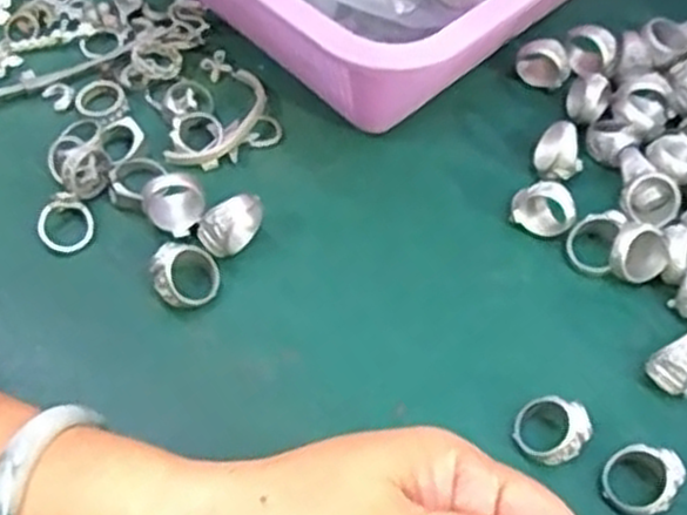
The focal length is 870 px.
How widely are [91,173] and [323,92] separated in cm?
10.9

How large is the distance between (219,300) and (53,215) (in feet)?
0.264

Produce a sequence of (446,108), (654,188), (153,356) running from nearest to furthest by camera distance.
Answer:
(153,356), (654,188), (446,108)

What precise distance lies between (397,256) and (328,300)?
0.039 metres

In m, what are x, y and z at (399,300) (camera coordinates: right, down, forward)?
(0.024, 0.018, 0.371)

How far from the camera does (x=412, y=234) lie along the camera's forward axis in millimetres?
389

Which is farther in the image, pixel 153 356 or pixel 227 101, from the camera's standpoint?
pixel 227 101

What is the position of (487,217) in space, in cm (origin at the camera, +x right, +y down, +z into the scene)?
(6.5, -1.8, 39.6)

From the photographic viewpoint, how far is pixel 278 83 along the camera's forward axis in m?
0.425

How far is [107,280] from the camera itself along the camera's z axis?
0.362 meters

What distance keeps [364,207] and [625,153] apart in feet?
0.397

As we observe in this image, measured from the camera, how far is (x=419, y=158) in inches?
16.25

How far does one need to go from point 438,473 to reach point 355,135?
219mm

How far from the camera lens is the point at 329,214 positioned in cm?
39.0

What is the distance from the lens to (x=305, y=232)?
38.2cm

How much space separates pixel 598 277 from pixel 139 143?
211 millimetres

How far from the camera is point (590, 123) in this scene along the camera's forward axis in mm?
419

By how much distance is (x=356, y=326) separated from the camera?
0.363 m

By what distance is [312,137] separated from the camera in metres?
0.411

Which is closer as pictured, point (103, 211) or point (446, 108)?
point (103, 211)

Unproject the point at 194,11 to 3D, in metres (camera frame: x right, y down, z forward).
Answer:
(-0.074, -0.123, 0.434)

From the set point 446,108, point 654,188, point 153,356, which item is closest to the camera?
point 153,356

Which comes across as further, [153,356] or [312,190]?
[312,190]
